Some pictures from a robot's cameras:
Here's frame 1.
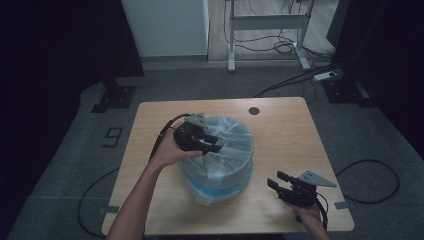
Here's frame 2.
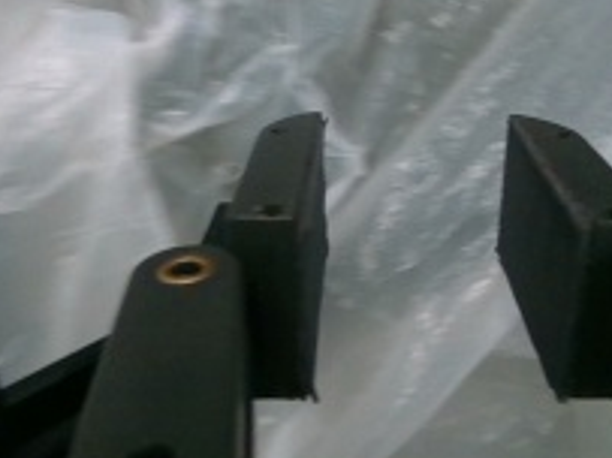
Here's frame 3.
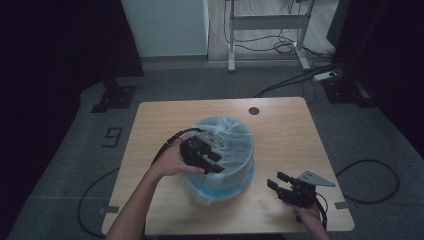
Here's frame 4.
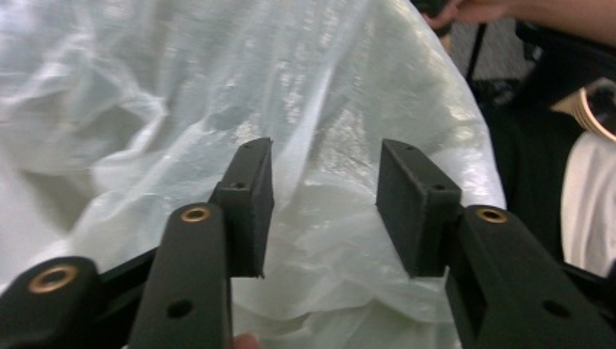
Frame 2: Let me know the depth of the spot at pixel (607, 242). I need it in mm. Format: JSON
{"answer_mm": 75}
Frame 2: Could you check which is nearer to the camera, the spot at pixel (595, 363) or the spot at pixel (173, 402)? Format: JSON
{"answer": "spot at pixel (173, 402)"}
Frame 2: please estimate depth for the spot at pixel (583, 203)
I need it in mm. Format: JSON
{"answer_mm": 79}
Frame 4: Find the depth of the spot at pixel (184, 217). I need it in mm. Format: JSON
{"answer_mm": 72}
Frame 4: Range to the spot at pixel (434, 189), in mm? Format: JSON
{"answer_mm": 77}
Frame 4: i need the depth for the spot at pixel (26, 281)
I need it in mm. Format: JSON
{"answer_mm": 60}
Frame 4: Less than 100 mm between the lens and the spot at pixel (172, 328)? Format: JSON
{"answer": true}
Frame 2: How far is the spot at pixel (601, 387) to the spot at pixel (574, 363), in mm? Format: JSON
{"answer_mm": 5}
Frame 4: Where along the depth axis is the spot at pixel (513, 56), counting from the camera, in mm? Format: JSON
{"answer_mm": 1121}
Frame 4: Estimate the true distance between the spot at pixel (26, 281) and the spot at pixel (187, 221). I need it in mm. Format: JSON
{"answer_mm": 31}
